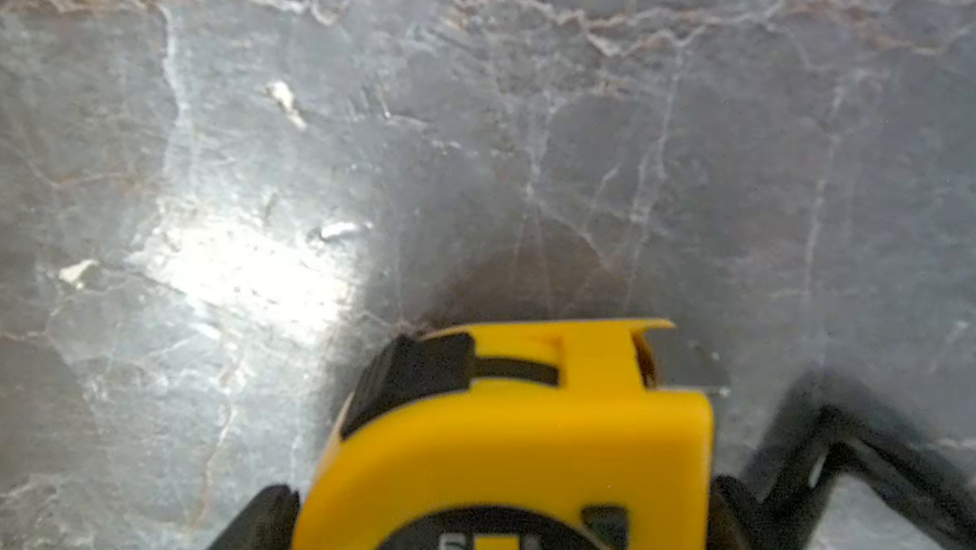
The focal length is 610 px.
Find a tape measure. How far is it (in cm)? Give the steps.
Location: (499, 541)
Endpoints: (294, 533), (705, 533)
Size in pixels = 705 − 294 = 411 px
Actual size ≈ 5.1 cm
Distance from the camera = focal length × actual size / size in pixels = 610 × 5.1 / 411 = 7.6 cm
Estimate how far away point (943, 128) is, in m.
0.081
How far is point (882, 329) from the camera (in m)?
0.090
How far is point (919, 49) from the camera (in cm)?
7.8
